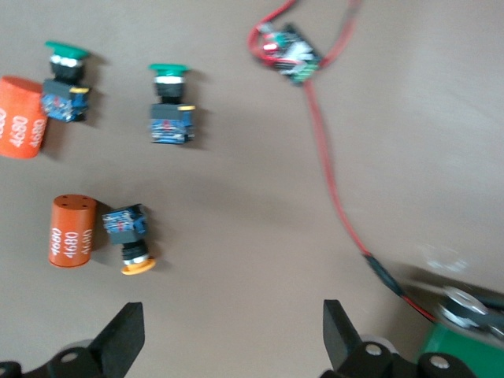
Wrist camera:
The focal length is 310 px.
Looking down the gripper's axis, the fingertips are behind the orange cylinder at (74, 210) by 7 inches.
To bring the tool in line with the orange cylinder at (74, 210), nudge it left.
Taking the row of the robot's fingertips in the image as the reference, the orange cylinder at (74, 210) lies above it.
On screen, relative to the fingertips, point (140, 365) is lower.
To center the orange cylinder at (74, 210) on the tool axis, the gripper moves 8 inches to the left and 1 inch up.
